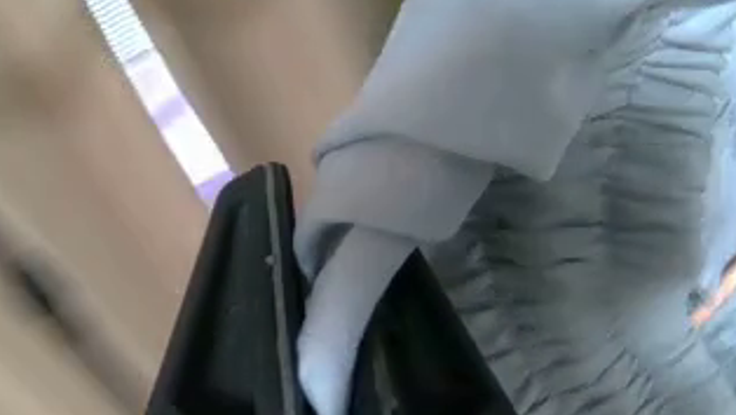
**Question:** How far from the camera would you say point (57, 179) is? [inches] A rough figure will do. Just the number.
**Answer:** 29

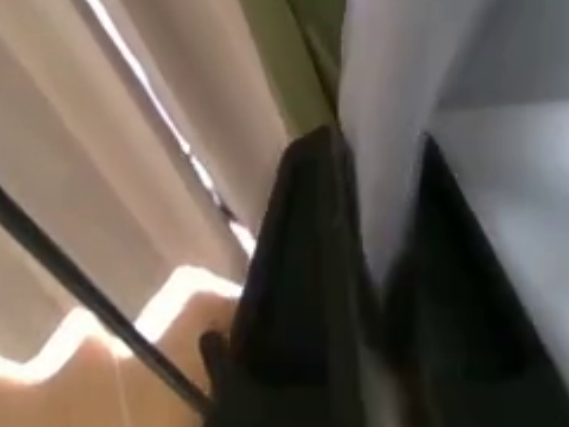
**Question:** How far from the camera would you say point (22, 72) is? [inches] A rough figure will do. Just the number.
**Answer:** 34

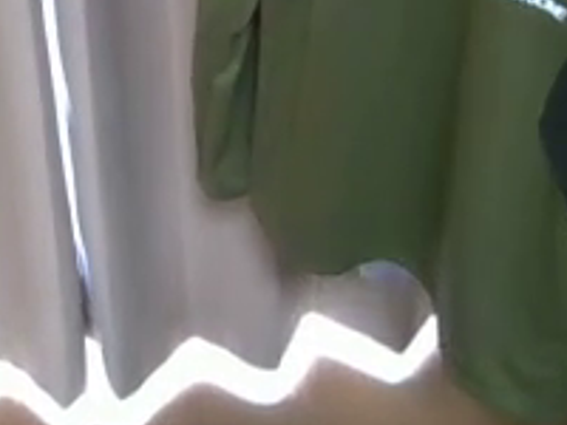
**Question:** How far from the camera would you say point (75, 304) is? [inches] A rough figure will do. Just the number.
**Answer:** 42

